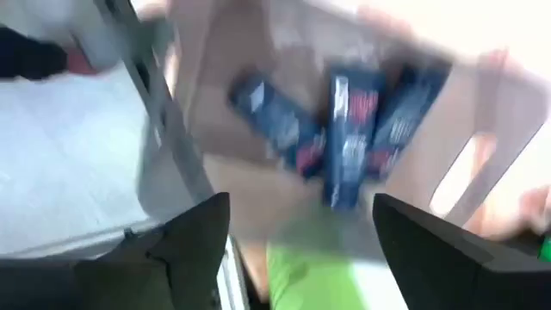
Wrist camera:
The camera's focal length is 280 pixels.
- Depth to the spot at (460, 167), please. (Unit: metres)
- 0.263 metres
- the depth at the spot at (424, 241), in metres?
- 0.075 metres
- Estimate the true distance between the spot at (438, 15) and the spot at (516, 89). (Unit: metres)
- 0.101 metres
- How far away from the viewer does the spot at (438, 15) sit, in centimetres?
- 19.8 centimetres
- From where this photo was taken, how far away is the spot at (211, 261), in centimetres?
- 8.5 centimetres
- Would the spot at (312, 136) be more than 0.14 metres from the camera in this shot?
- yes
